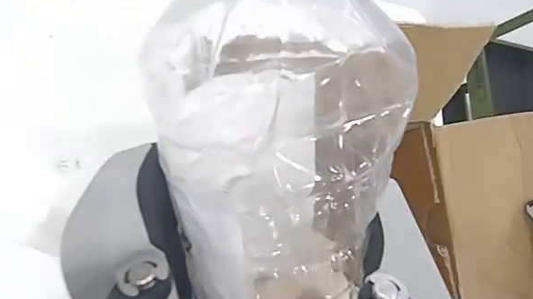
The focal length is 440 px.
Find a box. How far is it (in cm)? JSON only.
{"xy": [467, 179], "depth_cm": 50.0}
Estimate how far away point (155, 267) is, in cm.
9.3
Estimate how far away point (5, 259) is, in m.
0.419
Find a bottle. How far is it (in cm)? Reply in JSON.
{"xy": [281, 85], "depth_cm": 8.5}
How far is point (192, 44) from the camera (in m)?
0.087
